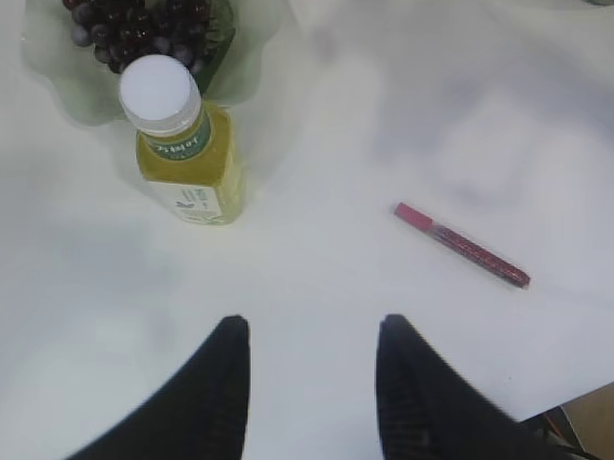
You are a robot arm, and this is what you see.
When pixel (x=176, y=65) and pixel (x=496, y=278) are compared by distance to the camera, the closer is pixel (x=176, y=65).
The range from the camera to pixel (x=337, y=381) is 45.0 cm.
A string stretched from pixel (x=337, y=381) to pixel (x=95, y=345) would measure 20.4 cm.
